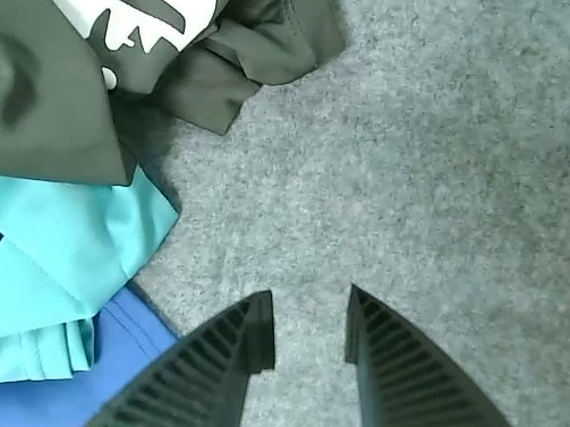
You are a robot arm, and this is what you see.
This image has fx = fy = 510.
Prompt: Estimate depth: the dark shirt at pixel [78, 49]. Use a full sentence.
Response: From the lens, the dark shirt at pixel [78, 49] is about 19.2 centimetres away.

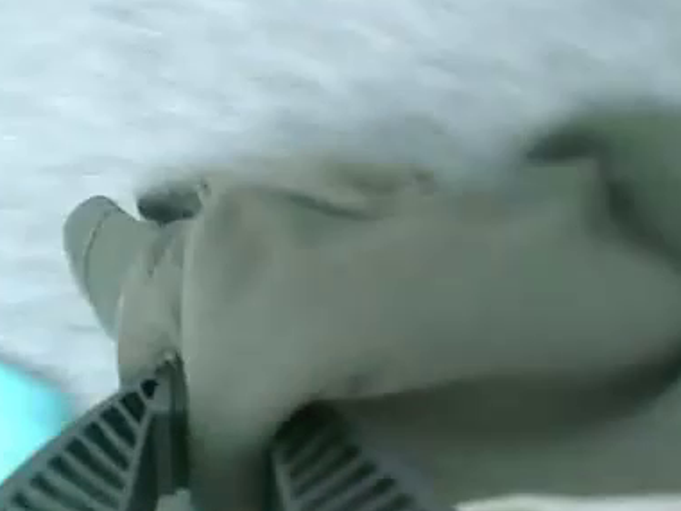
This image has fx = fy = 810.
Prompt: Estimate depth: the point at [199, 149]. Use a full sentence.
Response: From the lens, the point at [199, 149] is about 24.7 centimetres away.

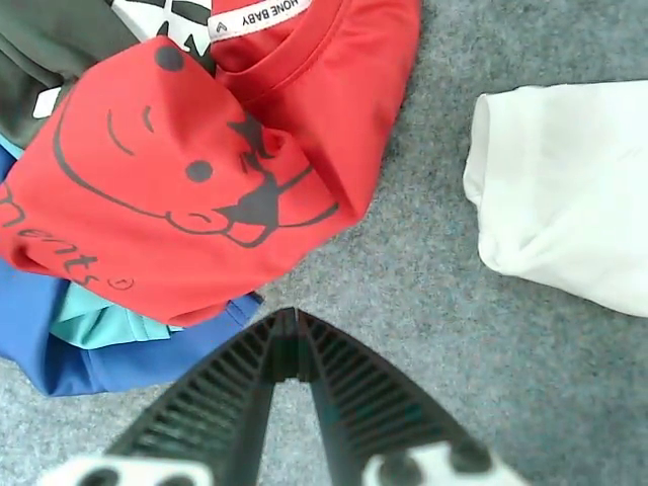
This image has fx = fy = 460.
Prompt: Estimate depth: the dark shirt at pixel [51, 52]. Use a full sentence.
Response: From the lens, the dark shirt at pixel [51, 52] is about 19.7 centimetres away.

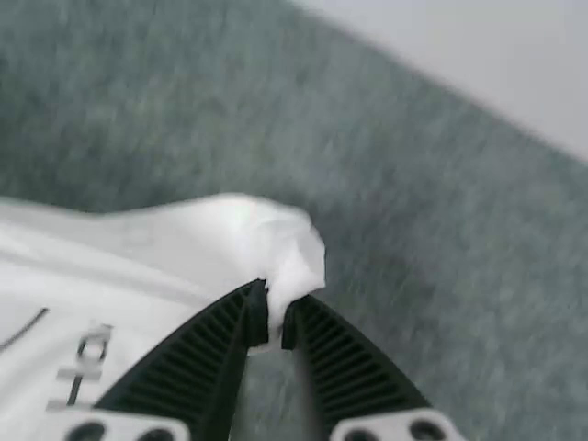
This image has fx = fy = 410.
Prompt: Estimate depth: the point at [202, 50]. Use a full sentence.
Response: From the lens, the point at [202, 50] is about 24.4 centimetres away.

